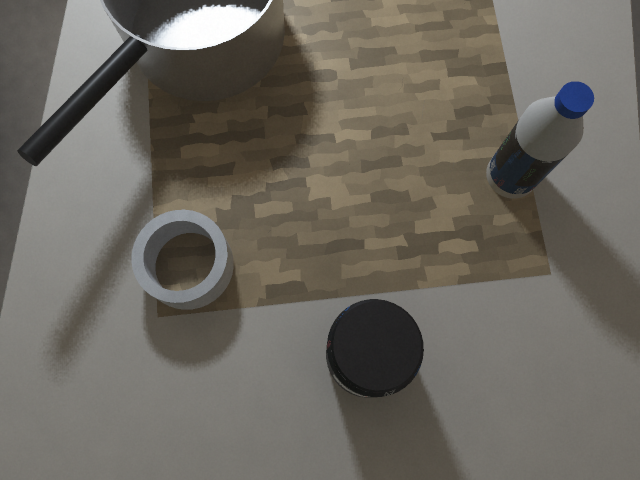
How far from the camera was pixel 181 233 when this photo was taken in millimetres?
688

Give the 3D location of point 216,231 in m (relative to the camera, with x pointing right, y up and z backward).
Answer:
(-0.110, 0.009, -0.641)

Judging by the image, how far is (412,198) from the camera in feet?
2.30

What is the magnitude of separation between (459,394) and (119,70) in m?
0.49

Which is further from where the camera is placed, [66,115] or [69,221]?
[69,221]

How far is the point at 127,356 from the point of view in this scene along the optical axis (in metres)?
0.66

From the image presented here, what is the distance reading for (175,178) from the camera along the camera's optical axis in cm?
70.8

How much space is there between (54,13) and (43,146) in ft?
4.21

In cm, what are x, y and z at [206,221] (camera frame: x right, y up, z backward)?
(-12.1, 2.0, -64.4)

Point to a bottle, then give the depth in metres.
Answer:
(539,141), 0.570 metres

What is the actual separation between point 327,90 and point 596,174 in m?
0.33

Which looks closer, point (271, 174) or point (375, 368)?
point (375, 368)

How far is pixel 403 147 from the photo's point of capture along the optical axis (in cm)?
71.8

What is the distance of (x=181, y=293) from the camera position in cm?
62.4

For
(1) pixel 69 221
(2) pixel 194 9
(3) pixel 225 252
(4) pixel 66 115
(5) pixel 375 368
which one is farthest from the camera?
(2) pixel 194 9

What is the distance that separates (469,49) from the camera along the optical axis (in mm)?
752

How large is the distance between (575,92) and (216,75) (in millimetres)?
377

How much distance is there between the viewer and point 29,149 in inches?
22.12
